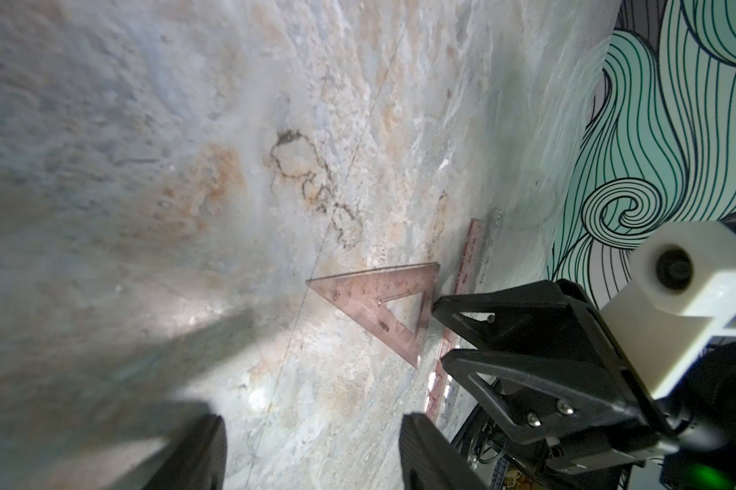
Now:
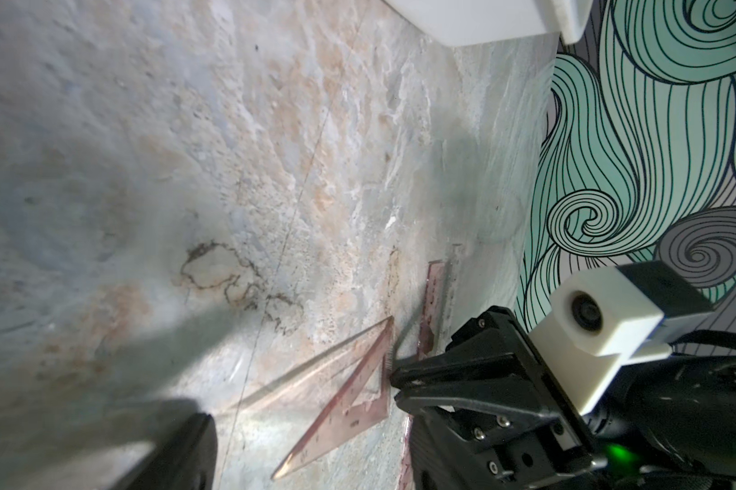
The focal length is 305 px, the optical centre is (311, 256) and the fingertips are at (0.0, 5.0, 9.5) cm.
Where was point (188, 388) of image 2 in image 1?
[265, 271]
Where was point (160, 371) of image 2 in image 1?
[246, 246]
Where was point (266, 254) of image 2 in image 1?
[338, 160]
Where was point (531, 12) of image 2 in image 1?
out of view
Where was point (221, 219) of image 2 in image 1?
[307, 110]
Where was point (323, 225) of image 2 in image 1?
[388, 147]
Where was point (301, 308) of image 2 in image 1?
[360, 225]
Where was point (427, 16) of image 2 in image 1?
out of view
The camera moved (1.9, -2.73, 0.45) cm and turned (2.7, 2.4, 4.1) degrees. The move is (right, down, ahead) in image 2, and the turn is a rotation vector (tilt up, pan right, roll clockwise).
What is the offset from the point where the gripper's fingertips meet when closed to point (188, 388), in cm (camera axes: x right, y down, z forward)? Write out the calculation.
Same point in image 1: (265, 271)
Lens distortion: small
Without the rotation = (265, 271) rotated by (-2.7, -2.4, -4.1) degrees = (253, 289)
Shift in y = 289 - 388 = -99 px
Pixels from centre = 289 - 256 = 33 px
Depth = (focal length * move down - pixels from centre * move ahead) / shift = (305 * (-2.73) - 33 * 0.45) / (-99) = (-832.65 - 14.85) / (-99) = -847.5 / (-99) = 8.6 cm
Right of the camera ~ -3.5 cm
Down from the camera ~ 3.5 cm
Offset = (right, down, depth) - fingertips = (-3.5, 3.5, 8.6) - (0.0, 5.0, 9.5) = (-3.5, -1.5, -0.9) cm
Between the fingers? no
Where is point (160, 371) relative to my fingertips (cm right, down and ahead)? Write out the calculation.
Same point in image 1: (246, 246)
Lens distortion: small
Without the rotation = (246, 246) rotated by (-2.7, -2.4, -4.1) degrees = (232, 266)
Shift in y = 266 - 371 = -105 px
Pixels from centre = 266 - 256 = 10 px
Depth = (focal length * move down - pixels from centre * move ahead) / shift = (305 * (-2.73) - 10 * 0.45) / (-105) = (-832.65 - 4.5) / (-105) = -837.15 / (-105) = 8.0 cm
Right of the camera ~ -3.9 cm
Down from the camera ~ 2.8 cm
Offset = (right, down, depth) - fingertips = (-3.9, 2.8, 8.0) - (0.0, 5.0, 9.5) = (-3.9, -2.2, -1.5) cm
Between the fingers? no
